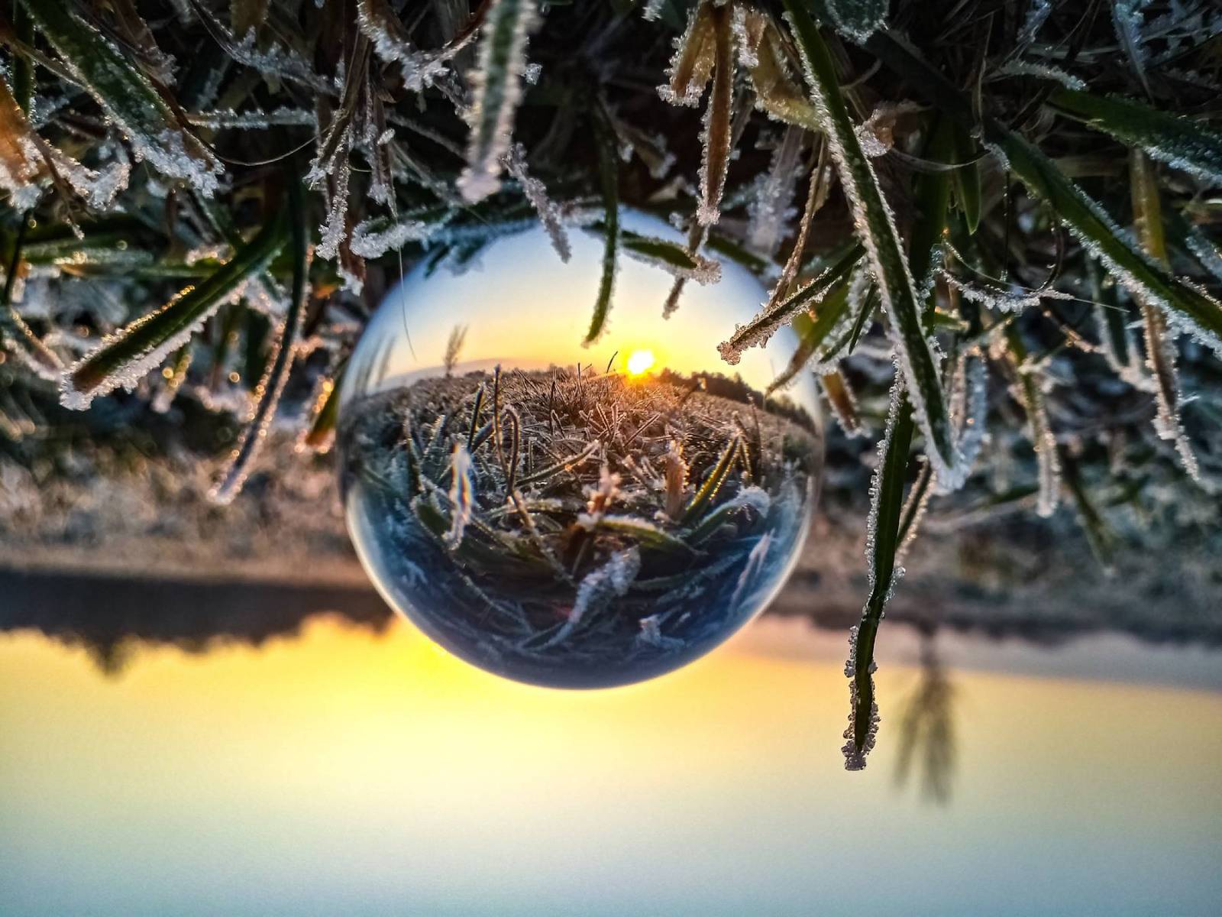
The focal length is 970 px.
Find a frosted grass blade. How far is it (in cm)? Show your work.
Position in the image: (879, 574)
Edges: (853, 768), (897, 372)
Apparent size = sqrt((897 - 853)**2 + (768 - 372)**2) = 398 px
True size ~ 6.1 cm
Depth = focal length * true size / apparent size = 970 * 6.1 / 398 = 14.9 cm
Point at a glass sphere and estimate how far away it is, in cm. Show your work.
Position in the image: (573, 461)
Edges: (342, 399), (808, 520)
Apparent size = sqrt((808 - 342)**2 + (520 - 399)**2) = 481 px
True size ~ 8.1 cm
Depth = focal length * true size / apparent size = 970 * 8.1 / 481 = 16.3 cm
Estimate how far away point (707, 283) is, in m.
0.17
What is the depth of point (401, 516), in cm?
16.7
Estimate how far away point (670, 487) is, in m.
0.15
